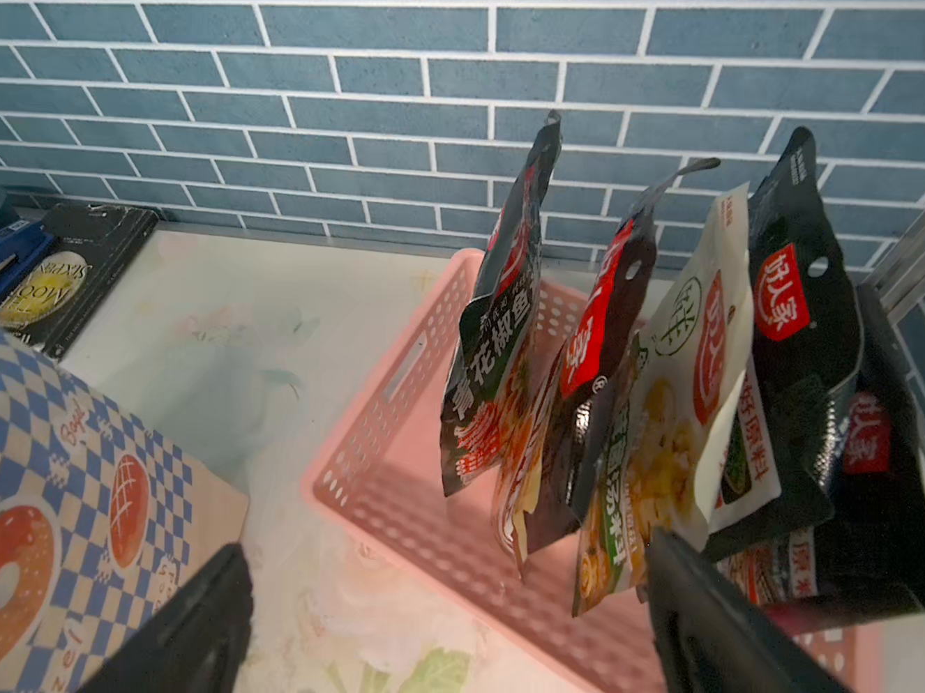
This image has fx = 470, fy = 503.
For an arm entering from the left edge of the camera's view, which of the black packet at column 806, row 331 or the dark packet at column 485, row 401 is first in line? the dark packet
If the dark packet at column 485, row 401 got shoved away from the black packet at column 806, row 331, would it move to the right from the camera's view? no
